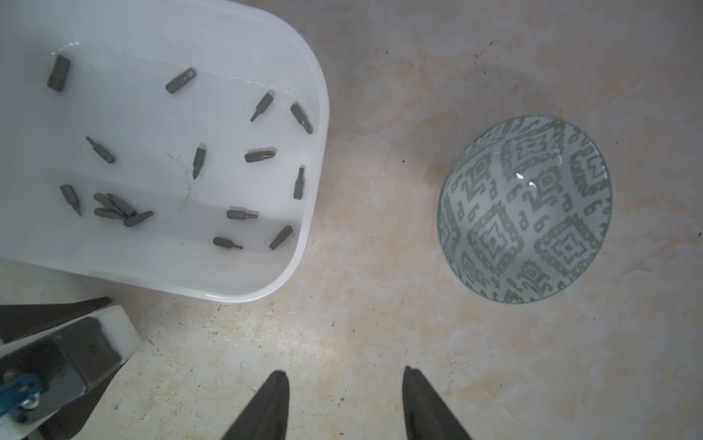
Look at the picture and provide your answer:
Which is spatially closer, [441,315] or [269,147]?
[269,147]

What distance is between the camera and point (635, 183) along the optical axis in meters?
0.22

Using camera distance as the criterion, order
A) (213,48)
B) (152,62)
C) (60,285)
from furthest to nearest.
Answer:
1. (60,285)
2. (152,62)
3. (213,48)

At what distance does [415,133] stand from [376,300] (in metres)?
0.14

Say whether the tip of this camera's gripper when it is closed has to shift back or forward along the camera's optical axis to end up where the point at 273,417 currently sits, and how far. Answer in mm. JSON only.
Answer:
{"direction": "back", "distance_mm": 21}

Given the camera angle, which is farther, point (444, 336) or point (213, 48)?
point (444, 336)

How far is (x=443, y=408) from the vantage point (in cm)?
7.3

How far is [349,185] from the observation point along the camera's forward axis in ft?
0.71

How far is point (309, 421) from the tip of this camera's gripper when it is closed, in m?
0.20

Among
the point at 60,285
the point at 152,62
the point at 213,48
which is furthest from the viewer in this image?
the point at 60,285

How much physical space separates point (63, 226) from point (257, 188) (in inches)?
6.84

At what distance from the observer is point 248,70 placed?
0.19 m

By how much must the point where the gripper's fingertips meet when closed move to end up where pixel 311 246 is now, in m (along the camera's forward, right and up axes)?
(0.129, -0.034, 0.037)

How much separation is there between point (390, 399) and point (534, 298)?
0.16 meters

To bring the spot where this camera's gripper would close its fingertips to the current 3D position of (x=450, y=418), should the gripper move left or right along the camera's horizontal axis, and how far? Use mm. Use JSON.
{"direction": "right", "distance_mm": 28}

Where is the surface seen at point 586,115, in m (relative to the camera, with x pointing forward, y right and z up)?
(0.213, 0.207, 0.093)

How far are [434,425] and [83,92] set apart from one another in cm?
31.2

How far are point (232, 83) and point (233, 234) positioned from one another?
11.7 cm

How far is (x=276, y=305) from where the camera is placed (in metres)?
0.23

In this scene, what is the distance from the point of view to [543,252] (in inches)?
7.81

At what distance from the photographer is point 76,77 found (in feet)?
0.65

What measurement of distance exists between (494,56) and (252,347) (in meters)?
0.32

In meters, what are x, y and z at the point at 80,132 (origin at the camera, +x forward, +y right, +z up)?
(0.204, -0.222, 0.076)

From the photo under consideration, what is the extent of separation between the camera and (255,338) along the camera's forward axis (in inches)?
9.26

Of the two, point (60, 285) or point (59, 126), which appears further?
point (60, 285)

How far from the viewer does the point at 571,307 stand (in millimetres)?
238

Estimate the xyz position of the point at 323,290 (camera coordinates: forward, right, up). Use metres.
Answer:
(0.230, -0.022, -0.052)
